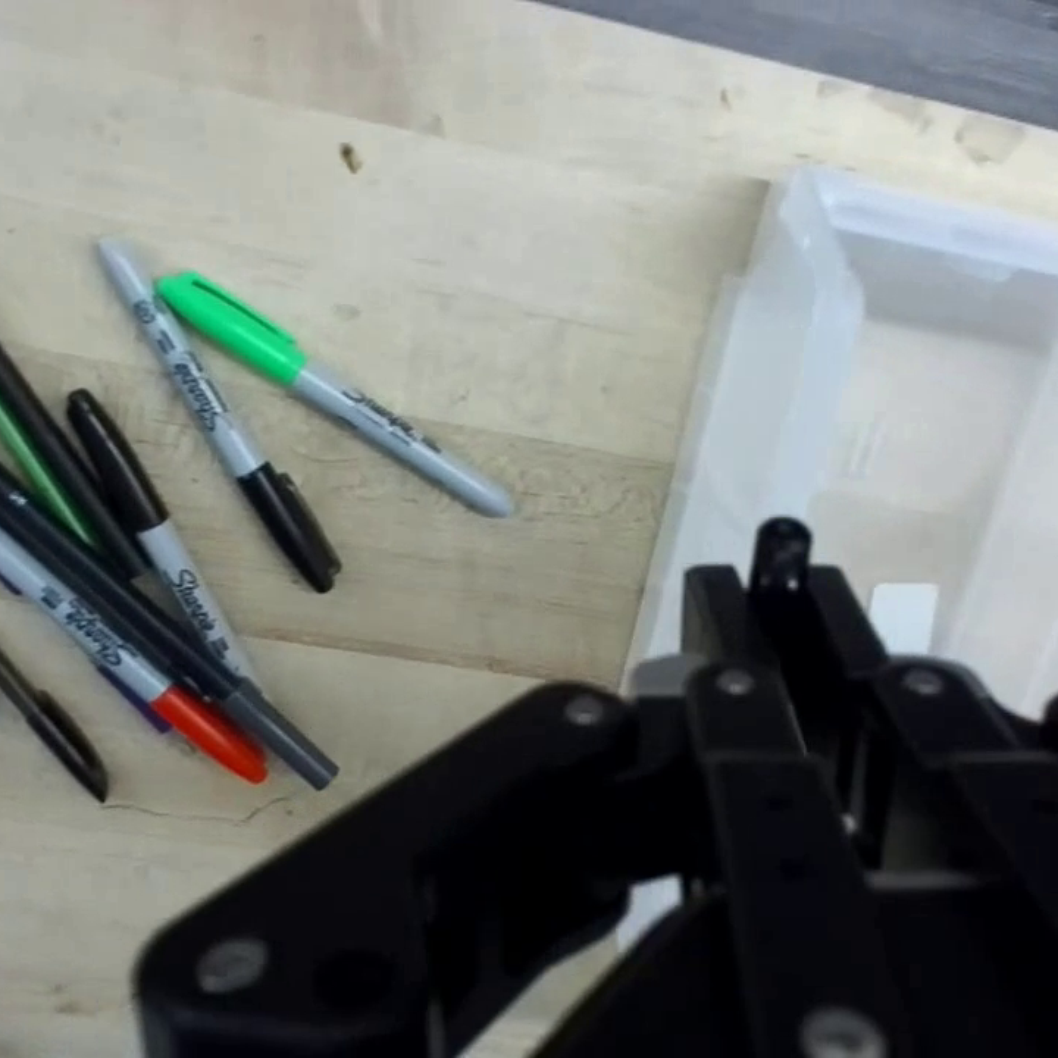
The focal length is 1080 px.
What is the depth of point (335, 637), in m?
0.40
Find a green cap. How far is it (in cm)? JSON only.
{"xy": [232, 325], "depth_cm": 34.5}
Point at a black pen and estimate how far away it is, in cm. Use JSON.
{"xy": [140, 622], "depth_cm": 36.9}
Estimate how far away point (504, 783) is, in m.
0.11
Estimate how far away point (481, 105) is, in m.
0.34
